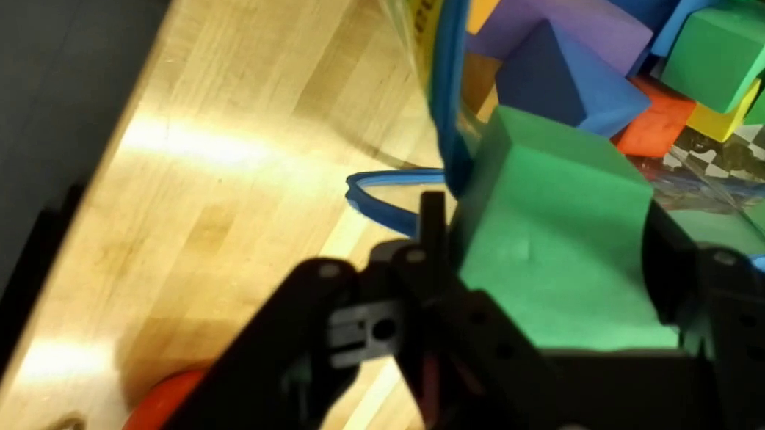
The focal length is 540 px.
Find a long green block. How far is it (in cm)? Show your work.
Position in the image: (556, 268)
Endpoints: (460, 228), (642, 230)
Span in pixels = √((642 - 460)² + (230 - 228)²) = 182 px
True span ≈ 4.6 cm
Distance = focal length · true span / span in pixels = 540 · 4.6 / 182 = 13.6 cm
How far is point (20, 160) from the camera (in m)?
1.242
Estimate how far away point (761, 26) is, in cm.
24.7
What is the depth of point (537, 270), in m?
0.135
